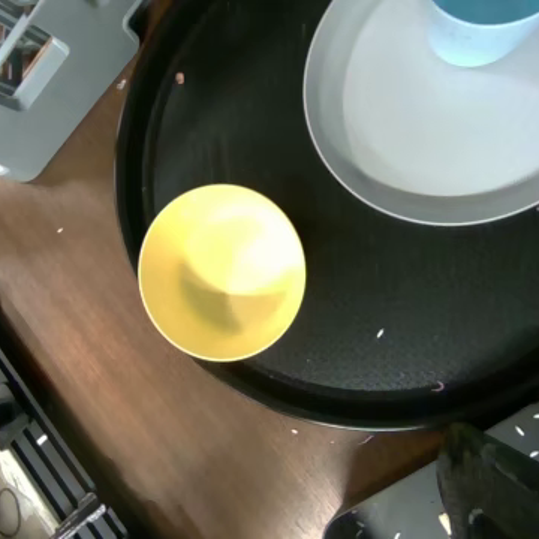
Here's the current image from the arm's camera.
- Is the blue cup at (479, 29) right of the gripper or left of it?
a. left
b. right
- b. right
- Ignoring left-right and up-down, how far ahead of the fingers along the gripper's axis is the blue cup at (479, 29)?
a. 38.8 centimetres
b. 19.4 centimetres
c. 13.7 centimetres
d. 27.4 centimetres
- b. 19.4 centimetres
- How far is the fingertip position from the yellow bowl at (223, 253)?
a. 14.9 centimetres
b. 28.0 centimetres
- b. 28.0 centimetres
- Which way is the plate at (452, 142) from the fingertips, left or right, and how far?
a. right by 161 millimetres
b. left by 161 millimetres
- a. right by 161 millimetres
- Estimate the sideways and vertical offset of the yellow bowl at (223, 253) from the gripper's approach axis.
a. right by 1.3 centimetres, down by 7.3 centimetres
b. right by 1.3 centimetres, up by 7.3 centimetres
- a. right by 1.3 centimetres, down by 7.3 centimetres
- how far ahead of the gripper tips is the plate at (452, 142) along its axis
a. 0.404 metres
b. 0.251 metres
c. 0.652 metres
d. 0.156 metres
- b. 0.251 metres
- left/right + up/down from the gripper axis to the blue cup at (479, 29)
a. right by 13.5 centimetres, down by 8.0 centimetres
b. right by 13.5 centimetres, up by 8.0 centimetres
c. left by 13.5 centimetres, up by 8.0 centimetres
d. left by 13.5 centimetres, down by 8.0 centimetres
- b. right by 13.5 centimetres, up by 8.0 centimetres
